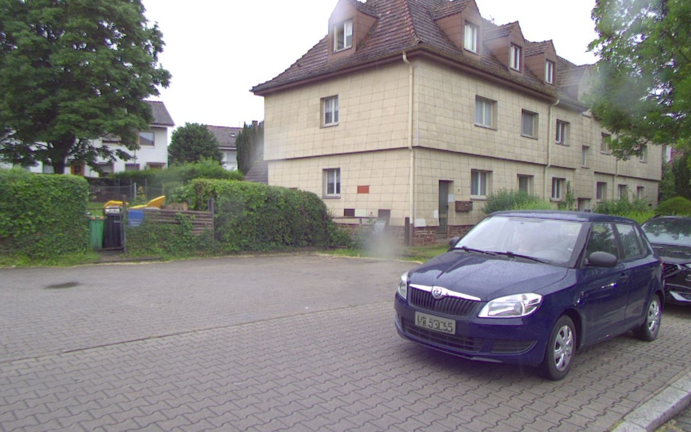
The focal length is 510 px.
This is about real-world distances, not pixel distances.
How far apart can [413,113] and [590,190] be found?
49.7 ft

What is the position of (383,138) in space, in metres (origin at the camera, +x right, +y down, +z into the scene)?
(1.28, -2.53, 17.54)

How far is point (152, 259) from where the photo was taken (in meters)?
12.3

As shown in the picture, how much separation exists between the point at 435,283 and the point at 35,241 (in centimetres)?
998

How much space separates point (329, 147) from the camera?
63.6 ft

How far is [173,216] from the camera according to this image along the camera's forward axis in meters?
13.4

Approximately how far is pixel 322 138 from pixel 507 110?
7420 mm

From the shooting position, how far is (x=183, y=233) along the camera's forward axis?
13.6 m

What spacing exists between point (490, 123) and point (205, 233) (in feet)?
39.5

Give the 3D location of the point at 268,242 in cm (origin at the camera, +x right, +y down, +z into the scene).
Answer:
(-239, 80, 1572)

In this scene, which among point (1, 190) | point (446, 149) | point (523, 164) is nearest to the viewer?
point (1, 190)

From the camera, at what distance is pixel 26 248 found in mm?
10855

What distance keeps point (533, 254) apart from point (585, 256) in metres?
0.48

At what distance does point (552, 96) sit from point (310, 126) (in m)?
11.1

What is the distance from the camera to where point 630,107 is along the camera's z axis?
13338 mm

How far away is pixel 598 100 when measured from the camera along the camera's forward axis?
50.7 feet

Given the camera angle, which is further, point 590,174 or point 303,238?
point 590,174

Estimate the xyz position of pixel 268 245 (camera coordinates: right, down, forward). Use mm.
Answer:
(-2379, 890, 15626)

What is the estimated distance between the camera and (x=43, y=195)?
1112cm

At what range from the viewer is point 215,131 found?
190 ft

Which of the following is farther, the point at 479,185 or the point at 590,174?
the point at 590,174

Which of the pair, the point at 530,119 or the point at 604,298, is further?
the point at 530,119

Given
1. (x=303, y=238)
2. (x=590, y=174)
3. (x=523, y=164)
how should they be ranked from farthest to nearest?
1. (x=590, y=174)
2. (x=523, y=164)
3. (x=303, y=238)
